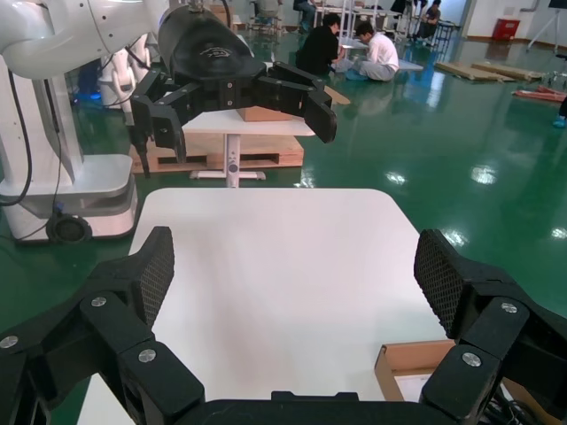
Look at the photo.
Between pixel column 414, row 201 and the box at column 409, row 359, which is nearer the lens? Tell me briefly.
That's the box at column 409, row 359.
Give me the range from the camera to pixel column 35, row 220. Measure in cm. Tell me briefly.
Maybe 162.5 centimeters.
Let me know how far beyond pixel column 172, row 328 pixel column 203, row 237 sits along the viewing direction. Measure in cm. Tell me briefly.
About 18.5 centimeters.
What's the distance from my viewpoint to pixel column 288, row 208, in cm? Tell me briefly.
Pixel column 288, row 208 sits about 84.3 centimeters away.
